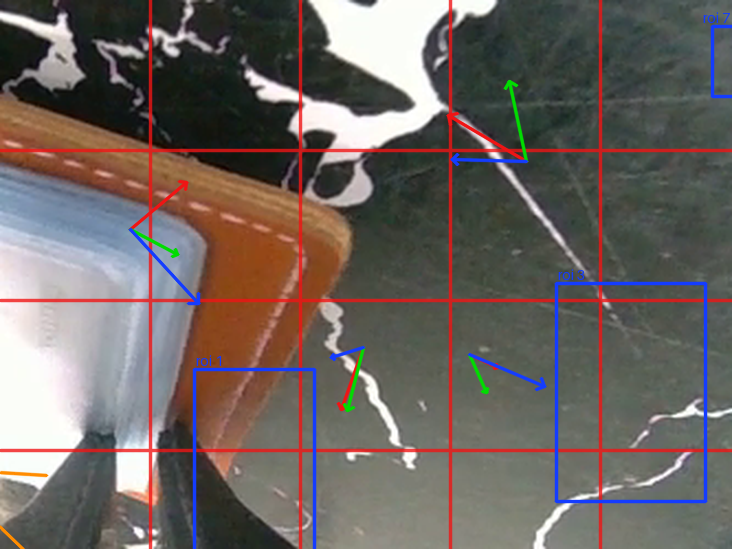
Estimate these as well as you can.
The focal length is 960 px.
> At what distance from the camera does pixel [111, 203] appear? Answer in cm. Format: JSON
{"answer_cm": 9.3}
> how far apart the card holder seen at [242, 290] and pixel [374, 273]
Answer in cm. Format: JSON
{"answer_cm": 1.4}
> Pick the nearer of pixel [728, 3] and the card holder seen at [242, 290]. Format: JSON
{"answer": "pixel [728, 3]"}
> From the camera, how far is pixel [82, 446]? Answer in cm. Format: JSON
{"answer_cm": 12.9}
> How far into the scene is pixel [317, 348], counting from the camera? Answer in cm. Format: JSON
{"answer_cm": 12.1}
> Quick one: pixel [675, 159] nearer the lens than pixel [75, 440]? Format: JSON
{"answer": true}
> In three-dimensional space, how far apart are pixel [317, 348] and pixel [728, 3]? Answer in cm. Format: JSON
{"answer_cm": 6.3}
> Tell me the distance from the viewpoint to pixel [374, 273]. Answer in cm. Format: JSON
{"answer_cm": 10.6}
